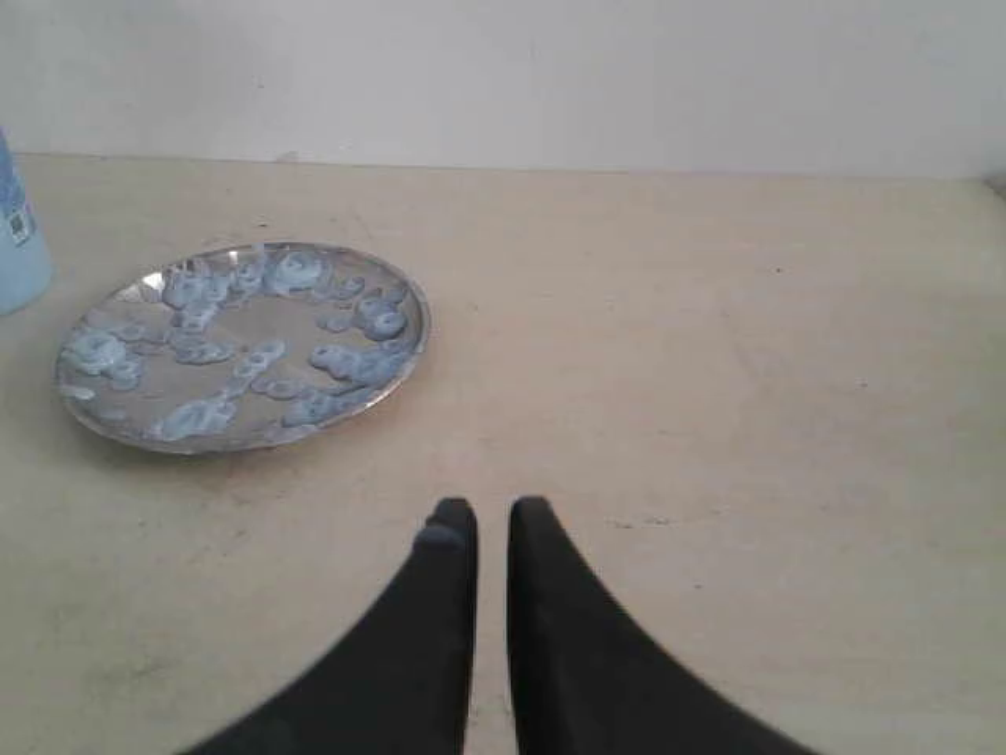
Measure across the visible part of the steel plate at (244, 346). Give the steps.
Physical size ≈ 19.6 cm
Edges: (54, 367), (426, 328)
Apparent size = √((426 − 54)² + (367 − 328)²) = 374 px
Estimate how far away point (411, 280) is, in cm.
48.3
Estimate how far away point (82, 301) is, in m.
0.492
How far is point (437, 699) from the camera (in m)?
0.066
